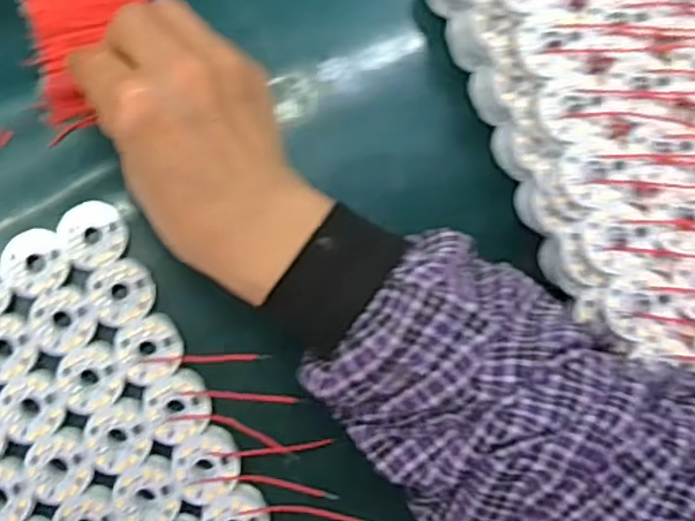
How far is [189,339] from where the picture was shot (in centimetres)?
35.9

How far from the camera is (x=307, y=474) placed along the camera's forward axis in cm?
36.7

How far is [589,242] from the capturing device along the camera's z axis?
365mm

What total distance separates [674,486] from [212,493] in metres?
0.185

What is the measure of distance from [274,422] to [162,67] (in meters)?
0.176

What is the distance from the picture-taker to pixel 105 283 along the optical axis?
0.347 m

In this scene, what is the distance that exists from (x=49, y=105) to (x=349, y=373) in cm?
19.7

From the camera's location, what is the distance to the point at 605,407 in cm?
31.0

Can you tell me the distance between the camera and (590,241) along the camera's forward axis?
36.5 cm

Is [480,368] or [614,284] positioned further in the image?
[614,284]

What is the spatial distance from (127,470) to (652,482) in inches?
8.37

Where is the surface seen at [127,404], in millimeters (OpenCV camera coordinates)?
(-105, 69, 343)

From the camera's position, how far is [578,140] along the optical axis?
0.368 meters

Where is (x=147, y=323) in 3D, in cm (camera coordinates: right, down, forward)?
(-9.6, 3.0, 34.9)

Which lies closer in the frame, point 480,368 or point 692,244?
point 480,368

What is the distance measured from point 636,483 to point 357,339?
0.367 feet

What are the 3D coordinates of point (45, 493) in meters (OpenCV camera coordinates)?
(-0.140, 0.108, 0.326)

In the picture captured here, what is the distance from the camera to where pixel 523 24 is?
0.369 metres

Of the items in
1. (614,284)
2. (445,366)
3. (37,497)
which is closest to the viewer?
(445,366)

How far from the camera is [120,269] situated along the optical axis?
0.348 m

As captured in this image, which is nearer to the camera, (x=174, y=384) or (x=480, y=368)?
(x=480, y=368)

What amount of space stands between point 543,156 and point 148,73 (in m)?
0.190

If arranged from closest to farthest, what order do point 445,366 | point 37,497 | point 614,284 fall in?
1. point 445,366
2. point 37,497
3. point 614,284
